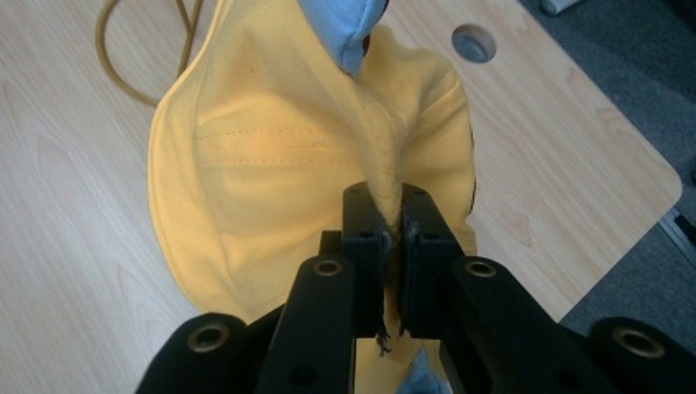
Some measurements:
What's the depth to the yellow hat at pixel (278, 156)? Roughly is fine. I'd say 136 millimeters.
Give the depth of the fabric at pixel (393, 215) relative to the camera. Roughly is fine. It's roughly 95 millimeters from the lens.
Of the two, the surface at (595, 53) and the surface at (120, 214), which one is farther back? That would be the surface at (595, 53).
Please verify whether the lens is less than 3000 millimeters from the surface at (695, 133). Yes.
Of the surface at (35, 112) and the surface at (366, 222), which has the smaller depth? The surface at (366, 222) is closer.
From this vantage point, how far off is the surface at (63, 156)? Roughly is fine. About 284 millimeters from the camera.
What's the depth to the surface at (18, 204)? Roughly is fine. The camera is 270 millimeters from the surface at (18, 204).
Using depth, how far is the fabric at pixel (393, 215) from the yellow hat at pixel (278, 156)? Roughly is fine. 60 millimeters or so.
